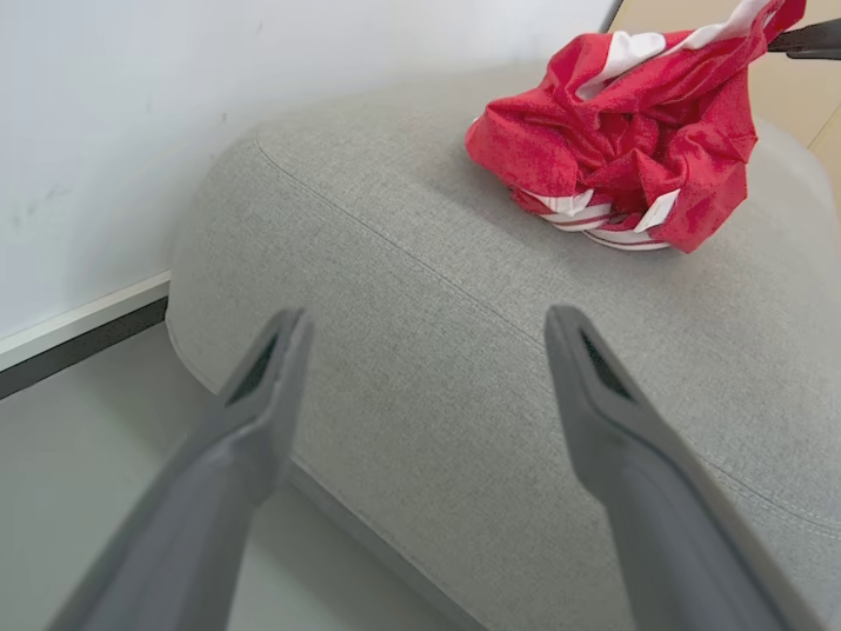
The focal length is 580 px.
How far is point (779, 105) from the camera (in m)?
1.353
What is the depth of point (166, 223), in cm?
63.8
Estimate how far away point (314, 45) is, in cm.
67.6
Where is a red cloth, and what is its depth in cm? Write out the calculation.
Pixel: (614, 150)
Edges: (624, 33), (687, 251)
Size in pixels = √((687 − 624)² + (251 − 33)²) = 227 px
Real size ≈ 15.6 cm
Depth = focal length × real size / size in pixels = 580 × 15.6 / 227 = 39.9 cm
